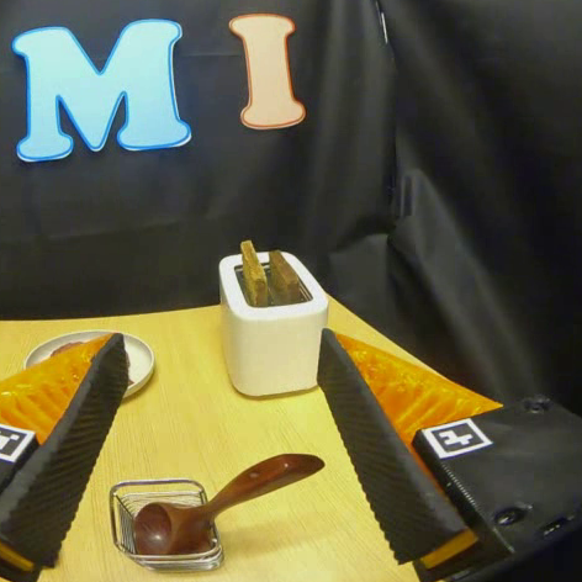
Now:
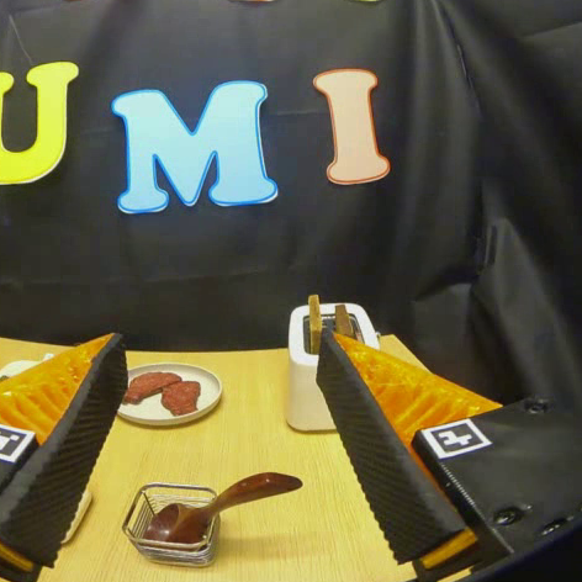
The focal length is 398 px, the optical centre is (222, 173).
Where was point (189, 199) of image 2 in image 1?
[95, 143]
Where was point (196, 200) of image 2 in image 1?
[103, 144]
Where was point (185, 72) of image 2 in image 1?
[95, 10]
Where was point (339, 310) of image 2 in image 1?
[274, 258]
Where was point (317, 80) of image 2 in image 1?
[233, 24]
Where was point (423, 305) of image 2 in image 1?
[341, 256]
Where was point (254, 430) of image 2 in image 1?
[199, 401]
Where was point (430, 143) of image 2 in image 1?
[345, 91]
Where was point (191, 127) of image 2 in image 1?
[99, 67]
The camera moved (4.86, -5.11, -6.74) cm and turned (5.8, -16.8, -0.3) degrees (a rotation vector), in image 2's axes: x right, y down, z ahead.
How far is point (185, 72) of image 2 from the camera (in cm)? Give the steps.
Match in image 1: (95, 10)
Lens distortion: too large to triangulate
Depth by eye: about 91.3 cm
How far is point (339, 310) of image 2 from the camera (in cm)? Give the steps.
Match in image 1: (274, 258)
Lens distortion: too large to triangulate
Depth by eye: about 51.9 cm
